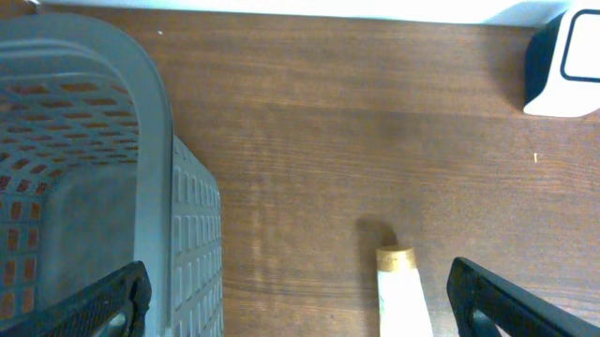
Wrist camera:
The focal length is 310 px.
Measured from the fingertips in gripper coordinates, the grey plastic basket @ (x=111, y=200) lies 270 millimeters to the left, 157 millimeters down and 294 millimeters forward.
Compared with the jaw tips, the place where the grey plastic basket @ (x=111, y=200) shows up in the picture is higher.
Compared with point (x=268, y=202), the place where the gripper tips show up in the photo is lower.
